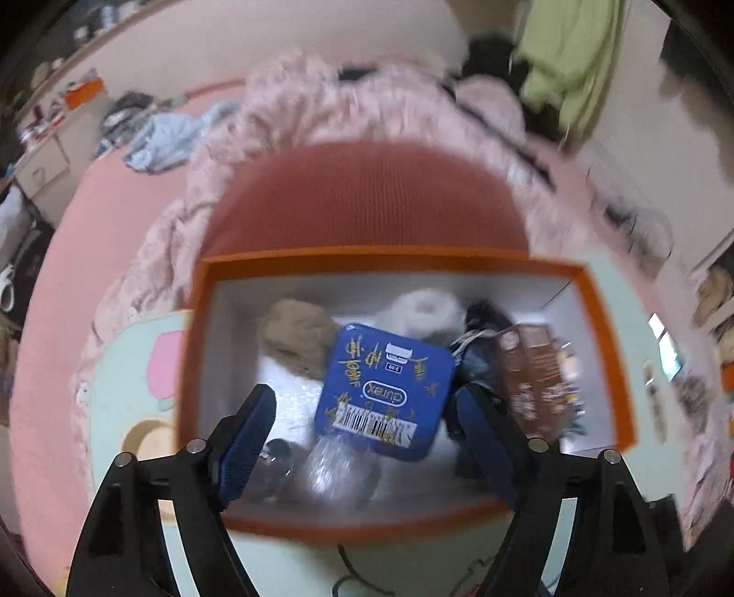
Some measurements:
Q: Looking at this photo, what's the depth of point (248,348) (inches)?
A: 6.6 in
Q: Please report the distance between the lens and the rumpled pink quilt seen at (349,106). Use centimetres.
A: 39.2 cm
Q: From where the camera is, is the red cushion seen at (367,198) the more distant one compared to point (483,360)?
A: yes
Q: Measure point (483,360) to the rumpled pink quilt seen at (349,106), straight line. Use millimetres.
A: 464 mm
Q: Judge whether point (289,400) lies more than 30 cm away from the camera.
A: no
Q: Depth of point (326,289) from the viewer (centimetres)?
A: 15.7 cm
